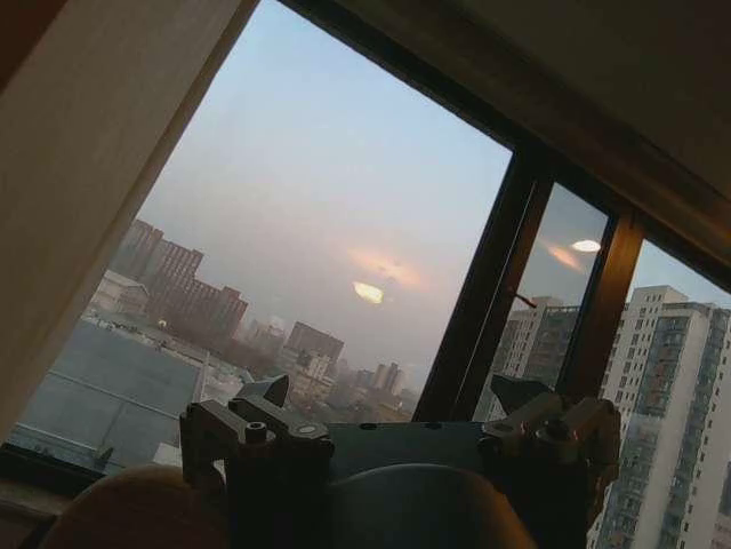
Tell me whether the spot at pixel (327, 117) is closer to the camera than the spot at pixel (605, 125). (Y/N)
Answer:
Y
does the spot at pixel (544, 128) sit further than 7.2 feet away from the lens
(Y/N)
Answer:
N
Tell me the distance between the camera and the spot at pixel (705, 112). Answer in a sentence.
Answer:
In this image, the depth of the spot at pixel (705, 112) is roughly 4.8 feet.
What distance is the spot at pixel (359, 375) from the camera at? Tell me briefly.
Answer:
The spot at pixel (359, 375) sits 4.0 feet from the camera.
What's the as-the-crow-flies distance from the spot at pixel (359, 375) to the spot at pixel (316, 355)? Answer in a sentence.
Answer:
Between the spot at pixel (359, 375) and the spot at pixel (316, 355), the distance is 0.4 feet.
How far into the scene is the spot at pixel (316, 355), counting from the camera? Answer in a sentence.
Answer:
From where the picture was taken, the spot at pixel (316, 355) is about 3.9 feet away.
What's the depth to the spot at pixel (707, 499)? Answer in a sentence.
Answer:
The z-distance from the camera to the spot at pixel (707, 499) is 5.3 feet.
